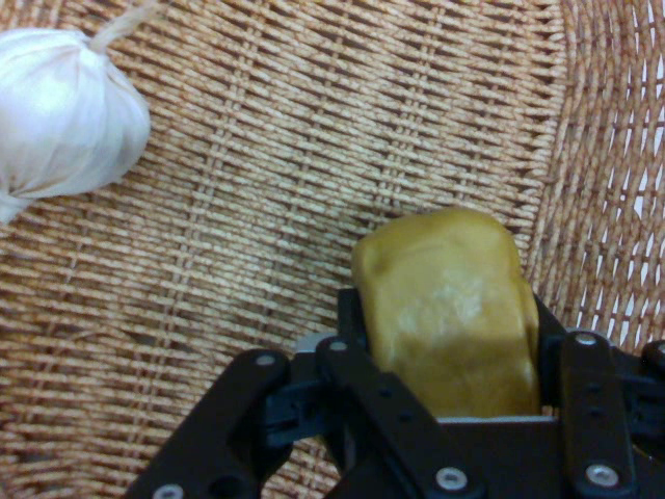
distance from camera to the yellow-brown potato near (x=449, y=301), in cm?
Approx. 16.2 centimeters
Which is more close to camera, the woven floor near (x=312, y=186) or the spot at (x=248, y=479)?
The spot at (x=248, y=479)
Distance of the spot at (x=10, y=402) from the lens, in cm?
Approx. 19.6 centimeters
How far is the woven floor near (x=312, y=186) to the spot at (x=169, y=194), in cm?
Approx. 4.7 centimeters
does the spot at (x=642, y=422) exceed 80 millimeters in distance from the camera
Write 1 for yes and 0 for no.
1
